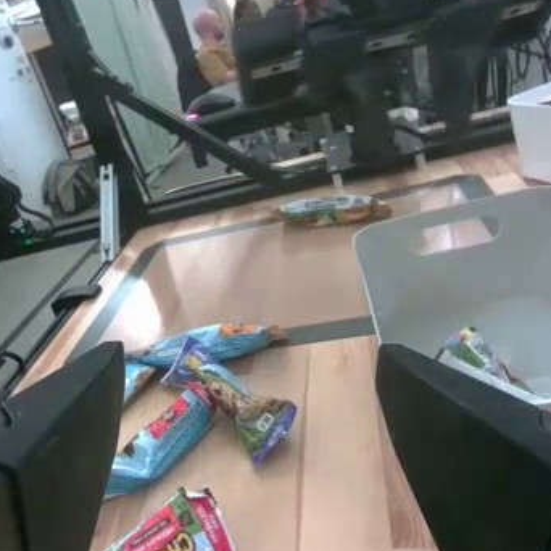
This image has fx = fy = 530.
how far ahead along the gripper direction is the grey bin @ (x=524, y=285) ~24.4 cm
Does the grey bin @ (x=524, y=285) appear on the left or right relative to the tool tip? Right
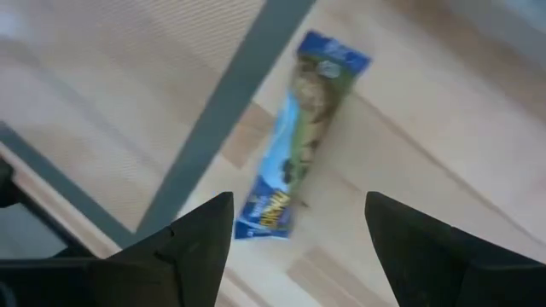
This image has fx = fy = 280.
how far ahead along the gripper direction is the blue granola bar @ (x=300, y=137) ~5.5 cm
